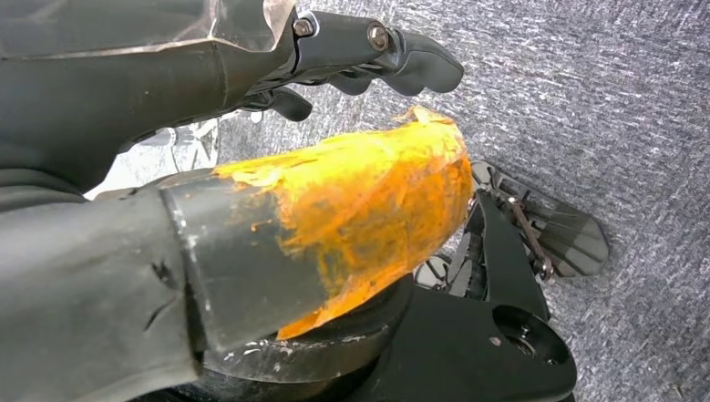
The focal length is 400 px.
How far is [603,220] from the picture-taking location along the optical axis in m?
0.543

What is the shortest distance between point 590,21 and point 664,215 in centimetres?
27.4

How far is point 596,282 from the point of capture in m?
0.559

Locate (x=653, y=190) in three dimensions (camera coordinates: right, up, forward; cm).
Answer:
(38.6, 1.3, 50.6)

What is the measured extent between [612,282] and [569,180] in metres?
0.153

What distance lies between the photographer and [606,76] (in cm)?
52.5

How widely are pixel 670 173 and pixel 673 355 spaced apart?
0.780 ft

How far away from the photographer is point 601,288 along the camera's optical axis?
55.6 cm

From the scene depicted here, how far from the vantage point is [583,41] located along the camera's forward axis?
1.764 feet

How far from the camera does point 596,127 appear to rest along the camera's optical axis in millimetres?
539

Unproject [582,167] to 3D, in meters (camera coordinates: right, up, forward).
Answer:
(0.321, 0.047, 0.554)

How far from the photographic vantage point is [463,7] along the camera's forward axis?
2.089 feet

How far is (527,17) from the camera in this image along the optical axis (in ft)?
1.901

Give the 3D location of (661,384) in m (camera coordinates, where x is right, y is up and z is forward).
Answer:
(0.411, -0.246, 0.524)

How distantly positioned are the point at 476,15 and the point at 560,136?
0.233 meters

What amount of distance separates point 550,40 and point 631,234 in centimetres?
29.2

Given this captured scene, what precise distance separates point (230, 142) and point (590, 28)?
86.2 cm

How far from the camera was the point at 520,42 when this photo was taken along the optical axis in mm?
589
